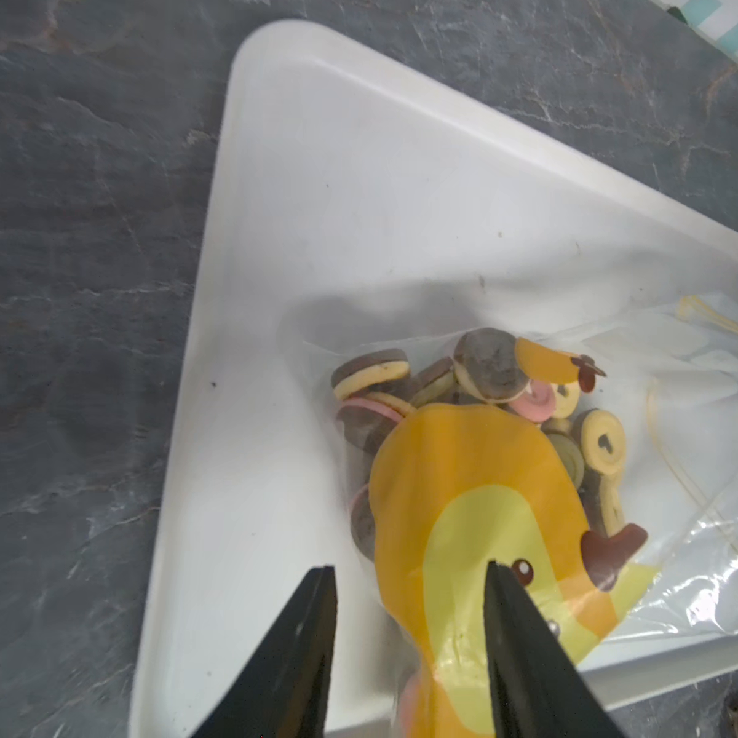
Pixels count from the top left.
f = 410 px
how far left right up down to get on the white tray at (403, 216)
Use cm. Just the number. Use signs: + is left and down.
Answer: [0.2, -5.6]
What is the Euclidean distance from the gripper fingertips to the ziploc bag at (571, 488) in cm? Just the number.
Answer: 7.3
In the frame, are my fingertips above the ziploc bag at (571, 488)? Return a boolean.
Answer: False
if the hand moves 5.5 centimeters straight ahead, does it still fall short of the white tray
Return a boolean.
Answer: True
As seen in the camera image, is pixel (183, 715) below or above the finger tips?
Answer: Below
